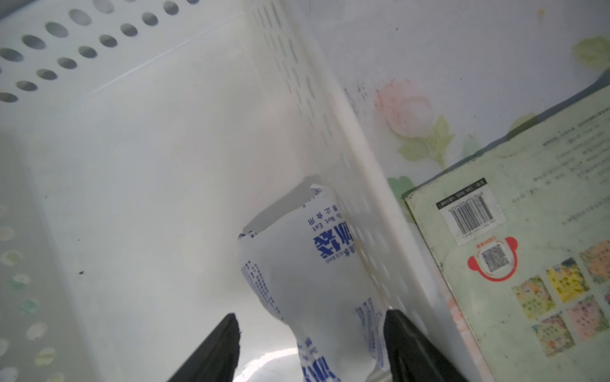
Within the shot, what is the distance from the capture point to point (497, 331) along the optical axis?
13.8cm

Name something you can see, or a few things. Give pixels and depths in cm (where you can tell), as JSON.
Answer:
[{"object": "green book", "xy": [528, 265], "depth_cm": 13.9}, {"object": "basket", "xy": [313, 108]}, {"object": "ice pack", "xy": [297, 265]}]

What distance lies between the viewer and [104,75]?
150 millimetres

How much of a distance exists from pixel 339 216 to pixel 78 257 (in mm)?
184

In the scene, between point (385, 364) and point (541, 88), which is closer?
point (385, 364)

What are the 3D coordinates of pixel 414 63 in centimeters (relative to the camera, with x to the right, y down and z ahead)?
(7.6, -8.9, 15.2)

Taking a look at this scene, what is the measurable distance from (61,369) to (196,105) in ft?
0.596

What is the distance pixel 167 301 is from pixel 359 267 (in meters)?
0.131

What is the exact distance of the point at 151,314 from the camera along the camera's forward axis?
0.146 m

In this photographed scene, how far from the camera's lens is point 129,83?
0.156 meters

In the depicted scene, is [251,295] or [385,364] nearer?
[385,364]

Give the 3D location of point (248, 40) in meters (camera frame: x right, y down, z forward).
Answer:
(-0.043, -0.106, 0.154)

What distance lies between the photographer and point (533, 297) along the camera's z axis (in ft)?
0.452

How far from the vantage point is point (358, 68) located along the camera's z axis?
6.03 inches

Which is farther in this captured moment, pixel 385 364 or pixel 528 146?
pixel 528 146

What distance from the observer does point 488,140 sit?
5.74 inches

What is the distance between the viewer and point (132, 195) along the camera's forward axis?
151 millimetres
